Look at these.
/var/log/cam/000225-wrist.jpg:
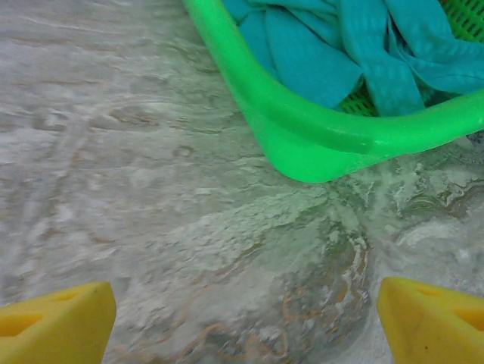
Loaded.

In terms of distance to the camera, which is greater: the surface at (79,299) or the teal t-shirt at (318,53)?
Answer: The teal t-shirt at (318,53)
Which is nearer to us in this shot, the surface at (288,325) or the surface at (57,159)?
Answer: The surface at (288,325)
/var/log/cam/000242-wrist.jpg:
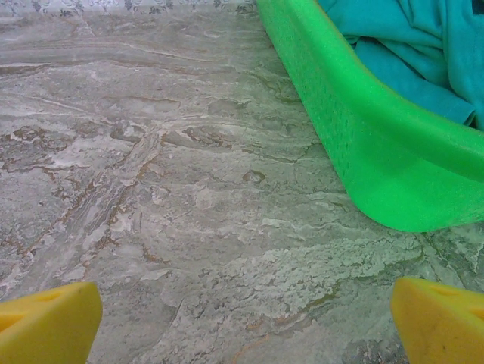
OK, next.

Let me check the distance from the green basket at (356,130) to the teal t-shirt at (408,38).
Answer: 0.140 m
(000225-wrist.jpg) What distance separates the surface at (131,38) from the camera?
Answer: 0.277 m
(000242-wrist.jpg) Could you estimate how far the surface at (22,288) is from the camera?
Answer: 0.150 m
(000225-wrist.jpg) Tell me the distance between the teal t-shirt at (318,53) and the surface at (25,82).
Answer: 0.238 m
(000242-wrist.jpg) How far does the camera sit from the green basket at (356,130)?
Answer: 0.128 m
